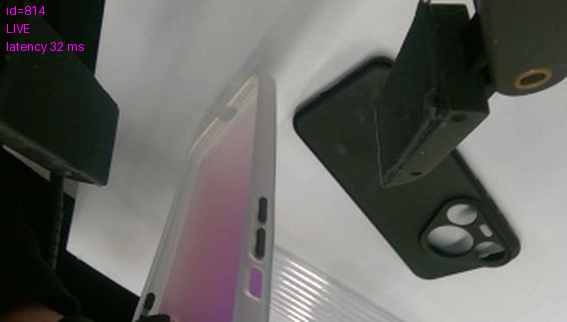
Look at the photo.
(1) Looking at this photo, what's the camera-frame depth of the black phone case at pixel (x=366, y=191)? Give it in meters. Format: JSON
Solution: {"value_m": 0.252}
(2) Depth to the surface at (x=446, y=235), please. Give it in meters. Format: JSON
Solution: {"value_m": 0.257}
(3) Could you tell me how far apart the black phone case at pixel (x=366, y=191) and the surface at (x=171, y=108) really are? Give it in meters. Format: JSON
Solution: {"value_m": 0.159}
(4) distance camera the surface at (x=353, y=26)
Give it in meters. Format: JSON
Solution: {"value_m": 0.206}
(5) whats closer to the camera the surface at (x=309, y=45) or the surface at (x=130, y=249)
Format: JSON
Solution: {"value": "surface at (x=309, y=45)"}
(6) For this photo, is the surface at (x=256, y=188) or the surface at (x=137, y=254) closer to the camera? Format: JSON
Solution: {"value": "surface at (x=256, y=188)"}
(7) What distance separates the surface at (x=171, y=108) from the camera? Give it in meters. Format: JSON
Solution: {"value_m": 0.284}
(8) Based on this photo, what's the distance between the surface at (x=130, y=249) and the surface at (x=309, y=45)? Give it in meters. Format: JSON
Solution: {"value_m": 0.322}
